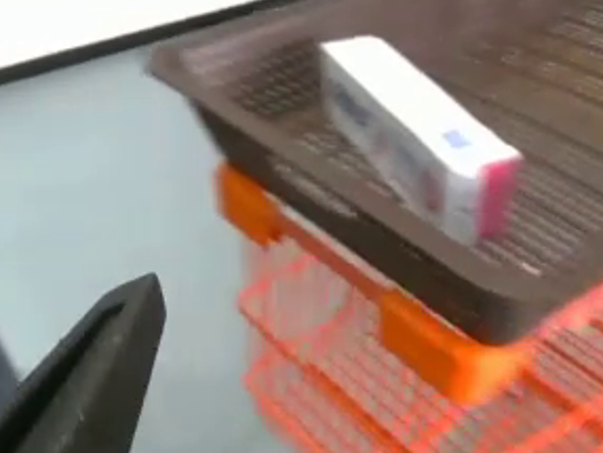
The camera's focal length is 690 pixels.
(1) If the box near x=433, y=150 were pushed directly away from the centre of the photo, which way would it move in the image, right or left?
Solution: right
(2) Which side edge of the image, left or right, would the box near x=433, y=150 reach if pushed sideways along the longest route out?
Solution: left
